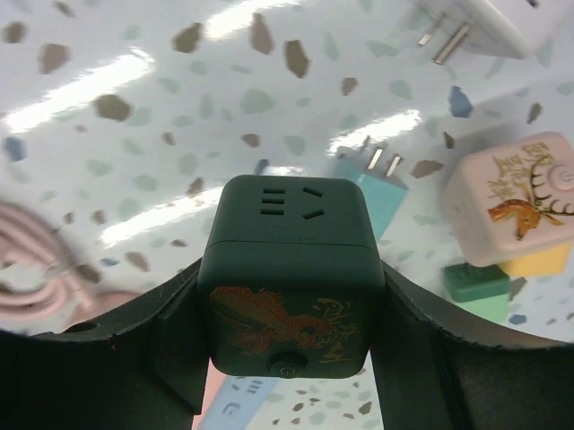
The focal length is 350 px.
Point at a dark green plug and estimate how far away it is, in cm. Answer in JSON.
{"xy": [291, 281], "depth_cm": 9.7}
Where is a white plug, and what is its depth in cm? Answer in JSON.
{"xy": [511, 29], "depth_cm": 14.6}
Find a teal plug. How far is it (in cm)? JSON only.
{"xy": [479, 290], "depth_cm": 25.3}
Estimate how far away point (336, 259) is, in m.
0.101
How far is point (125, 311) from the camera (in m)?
0.087
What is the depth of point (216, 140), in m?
0.221
